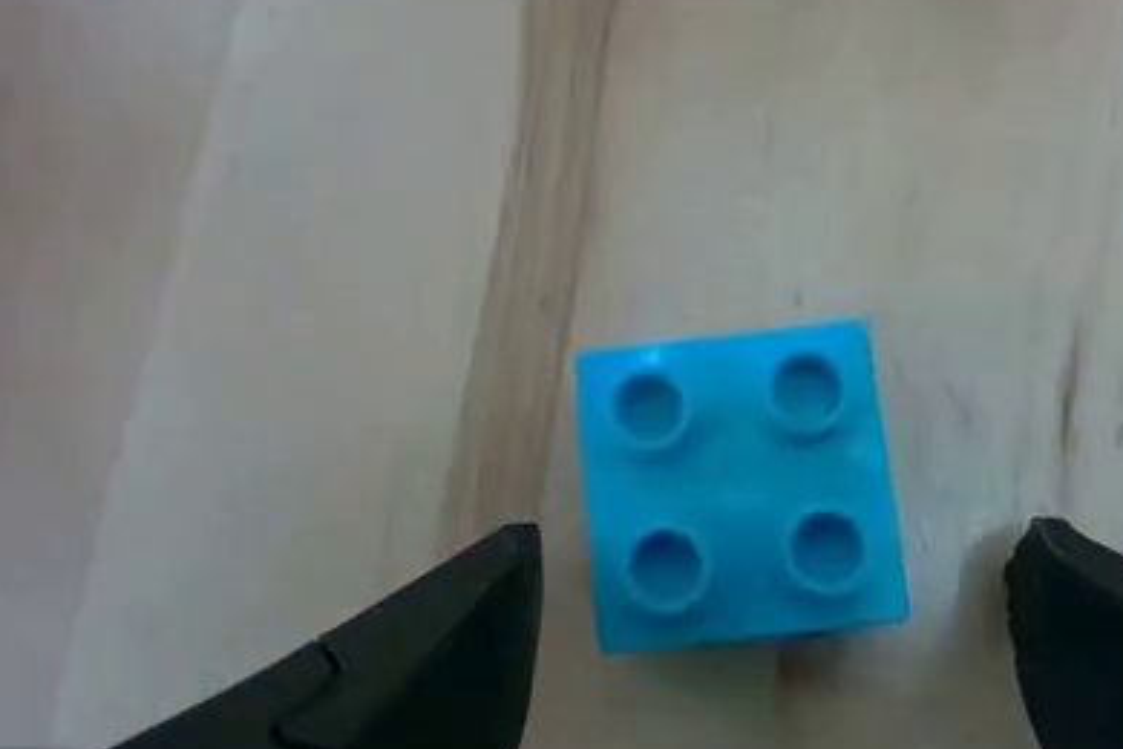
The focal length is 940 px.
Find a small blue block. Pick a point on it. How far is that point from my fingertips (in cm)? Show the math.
Where the fingertips would meet: pixel (777, 558), depth ≈ 11.0 cm
Small blue block: pixel (741, 525), depth ≈ 9.4 cm
Ahead = object depth - fingertip depth = 9.4 - 11.0 = -1.6 cm
Right of the fingertips ≈ -0.5 cm
Down from the fingertips ≈ -0.6 cm
Straight-line distance = √(ahead² + right² + down²) = √((-1.6)² + (-0.5)² + (-0.6)²) = 1.8 cm
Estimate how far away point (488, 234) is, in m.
0.123
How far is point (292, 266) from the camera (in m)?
0.124
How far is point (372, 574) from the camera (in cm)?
11.5
